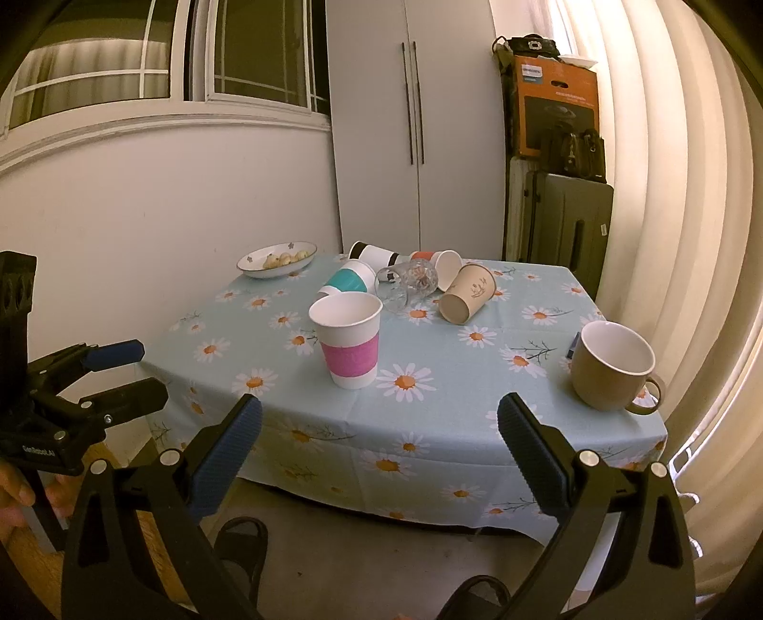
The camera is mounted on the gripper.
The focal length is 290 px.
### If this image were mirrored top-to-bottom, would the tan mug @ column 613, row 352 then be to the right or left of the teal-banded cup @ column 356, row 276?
right

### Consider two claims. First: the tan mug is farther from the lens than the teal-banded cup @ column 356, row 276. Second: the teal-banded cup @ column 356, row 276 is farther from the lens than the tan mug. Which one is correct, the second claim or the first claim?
the second claim

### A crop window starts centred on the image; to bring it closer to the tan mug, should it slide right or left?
right

